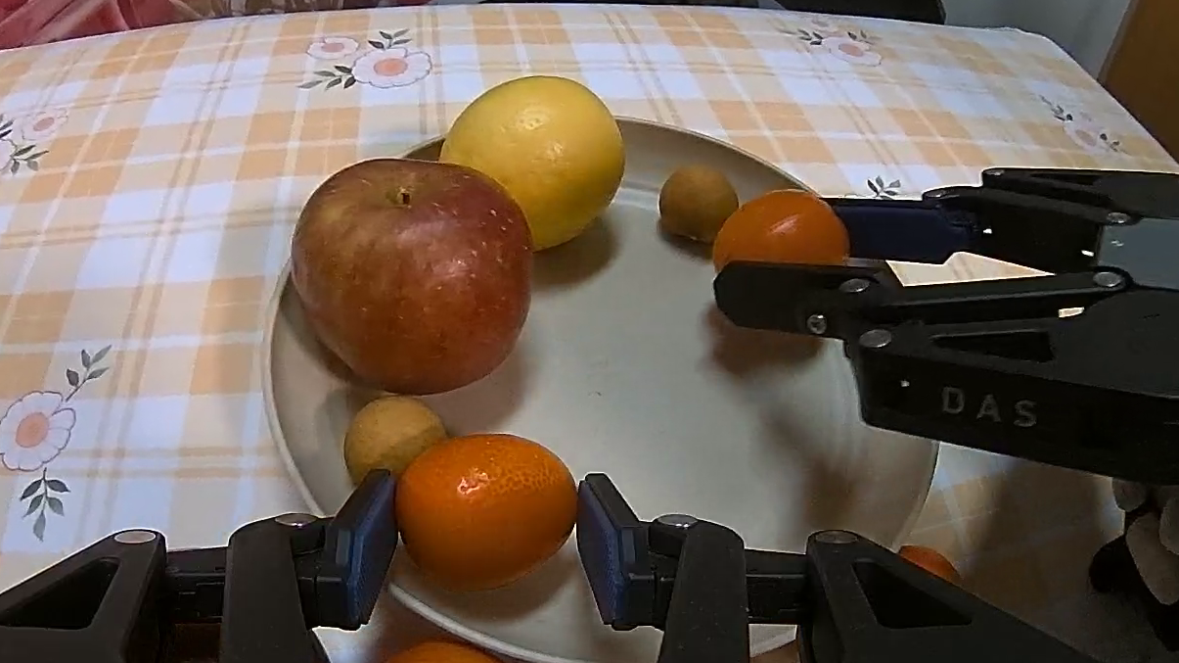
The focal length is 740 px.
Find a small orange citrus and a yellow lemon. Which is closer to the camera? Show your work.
Small orange citrus: at (484, 507), depth ≈ 14.1 cm
Yellow lemon: at (534, 157), depth ≈ 21.5 cm
Comparison: 14.1 < 21.5
Answer: small orange citrus
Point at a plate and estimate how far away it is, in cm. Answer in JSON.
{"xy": [624, 396], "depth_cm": 21.2}
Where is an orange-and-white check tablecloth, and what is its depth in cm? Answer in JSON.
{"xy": [106, 200], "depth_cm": 27.5}
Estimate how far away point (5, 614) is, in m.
0.07
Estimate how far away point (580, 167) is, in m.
0.22
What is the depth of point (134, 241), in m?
0.26
